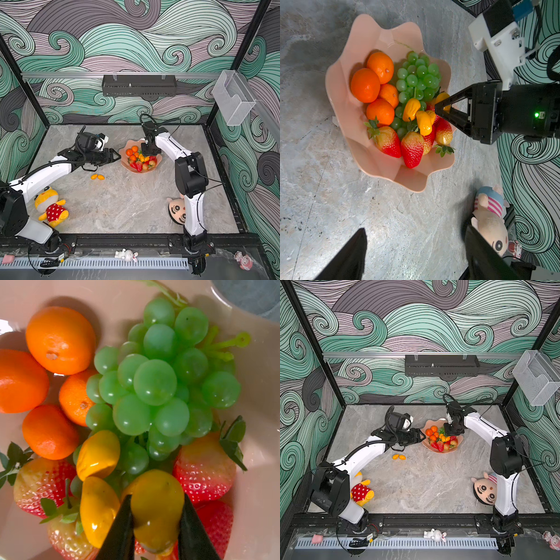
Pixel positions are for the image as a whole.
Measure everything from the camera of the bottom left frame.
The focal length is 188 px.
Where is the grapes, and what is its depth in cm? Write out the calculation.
Location: (155, 382)
Edges: (133, 382), (177, 382)
Size in pixels = 177 - 133 = 44 px
Physical size ≈ 1.9 cm
Distance = focal length · physical size / size in pixels = 188 · 1.9 / 44 = 8.1 cm
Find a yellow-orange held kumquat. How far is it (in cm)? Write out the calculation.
Location: (156, 509)
Edges: (132, 513), (181, 513)
Size in pixels = 181 - 132 = 49 px
Physical size ≈ 2.1 cm
Distance = focal length · physical size / size in pixels = 188 · 2.1 / 49 = 8.1 cm
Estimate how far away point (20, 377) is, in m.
0.120
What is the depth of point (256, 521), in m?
0.119
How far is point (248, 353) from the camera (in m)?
0.103
